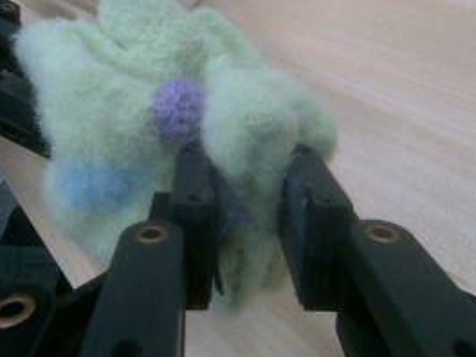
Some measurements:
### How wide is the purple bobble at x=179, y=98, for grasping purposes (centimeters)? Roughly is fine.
Around 1 centimeter.

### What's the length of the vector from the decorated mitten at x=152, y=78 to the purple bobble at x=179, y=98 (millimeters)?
Around 10 millimeters.

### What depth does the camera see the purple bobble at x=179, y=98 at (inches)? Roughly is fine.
Around 4 inches.

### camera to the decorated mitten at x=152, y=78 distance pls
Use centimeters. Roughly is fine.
Around 9 centimeters.

